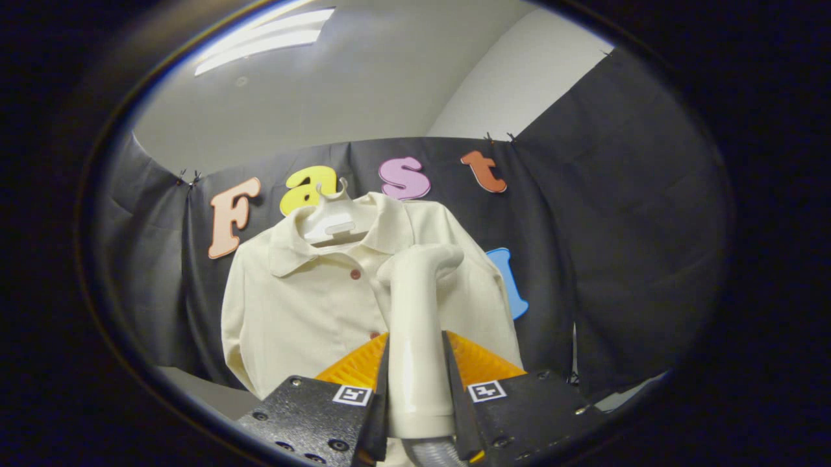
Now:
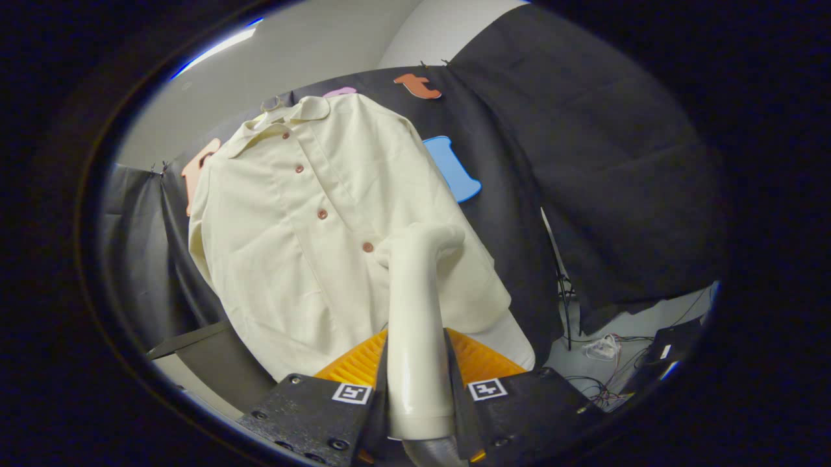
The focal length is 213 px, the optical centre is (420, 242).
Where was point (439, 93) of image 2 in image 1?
[504, 185]
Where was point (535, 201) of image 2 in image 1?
[571, 317]
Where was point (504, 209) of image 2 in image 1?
[544, 328]
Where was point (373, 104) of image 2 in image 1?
[464, 237]
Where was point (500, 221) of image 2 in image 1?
[537, 340]
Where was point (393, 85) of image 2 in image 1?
[459, 166]
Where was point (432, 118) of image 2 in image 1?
[493, 214]
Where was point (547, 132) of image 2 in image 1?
[601, 244]
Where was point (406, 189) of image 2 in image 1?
hidden
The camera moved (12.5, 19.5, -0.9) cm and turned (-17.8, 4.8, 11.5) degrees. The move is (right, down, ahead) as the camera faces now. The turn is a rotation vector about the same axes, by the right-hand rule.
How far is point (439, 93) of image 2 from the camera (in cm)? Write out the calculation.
Match in image 1: (504, 185)
Lens distortion: too large to triangulate
Depth ≈ 78.7 cm
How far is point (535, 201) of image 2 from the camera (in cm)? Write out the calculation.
Match in image 1: (571, 317)
Lens distortion: too large to triangulate
Depth ≈ 79.2 cm
